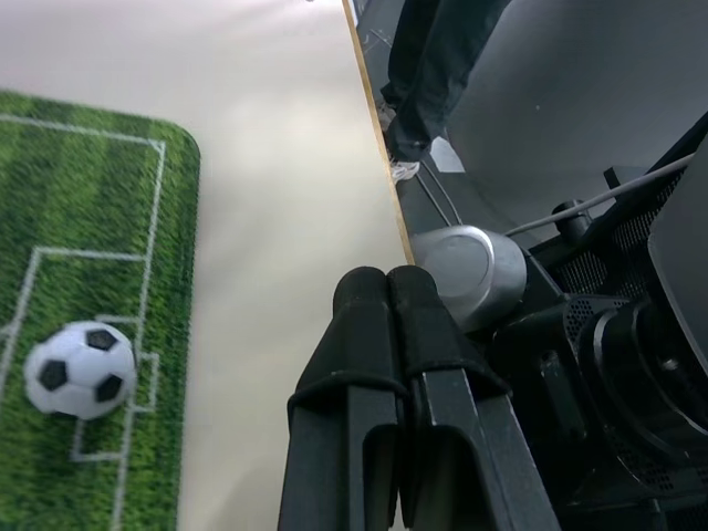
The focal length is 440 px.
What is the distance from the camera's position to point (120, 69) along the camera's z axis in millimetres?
170

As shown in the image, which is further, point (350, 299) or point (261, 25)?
point (261, 25)

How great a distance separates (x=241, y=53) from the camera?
0.203 m

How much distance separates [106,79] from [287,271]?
0.103 meters

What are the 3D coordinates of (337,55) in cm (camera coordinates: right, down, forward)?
(-0.8, -11.3, 23.2)

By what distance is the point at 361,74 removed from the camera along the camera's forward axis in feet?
0.759

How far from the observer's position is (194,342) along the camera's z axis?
0.411 feet

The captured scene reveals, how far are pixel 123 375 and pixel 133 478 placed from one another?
26 mm

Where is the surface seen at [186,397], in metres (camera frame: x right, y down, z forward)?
(-0.044, 0.035, 0.117)

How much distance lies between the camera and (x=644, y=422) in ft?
0.742

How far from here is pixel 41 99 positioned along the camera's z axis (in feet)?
0.485

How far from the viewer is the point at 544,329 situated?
284 mm

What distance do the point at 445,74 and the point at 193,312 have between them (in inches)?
40.87

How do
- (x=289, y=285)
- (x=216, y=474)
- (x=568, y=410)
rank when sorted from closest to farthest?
1. (x=216, y=474)
2. (x=289, y=285)
3. (x=568, y=410)

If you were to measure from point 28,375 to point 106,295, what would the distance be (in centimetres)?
3.4

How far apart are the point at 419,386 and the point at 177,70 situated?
17.6cm

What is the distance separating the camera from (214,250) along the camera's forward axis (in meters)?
0.143

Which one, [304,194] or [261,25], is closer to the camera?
[304,194]

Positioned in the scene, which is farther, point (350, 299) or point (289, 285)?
point (289, 285)

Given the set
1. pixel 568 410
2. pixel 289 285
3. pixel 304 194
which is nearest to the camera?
pixel 289 285

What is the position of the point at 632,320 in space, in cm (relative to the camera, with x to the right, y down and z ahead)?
(15.2, 2.9, 23.4)

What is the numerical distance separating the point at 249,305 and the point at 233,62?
124 millimetres

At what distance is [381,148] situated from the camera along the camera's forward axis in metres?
0.203
